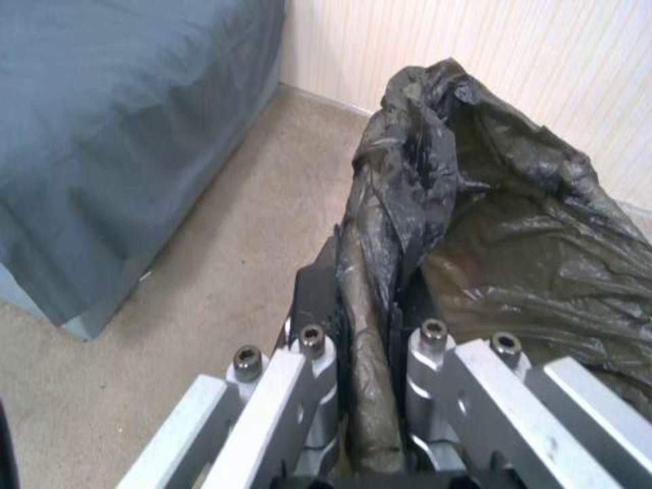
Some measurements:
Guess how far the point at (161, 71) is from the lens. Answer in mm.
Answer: 466 millimetres
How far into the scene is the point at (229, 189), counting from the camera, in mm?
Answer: 788 millimetres
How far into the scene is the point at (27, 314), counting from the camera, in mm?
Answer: 561 millimetres
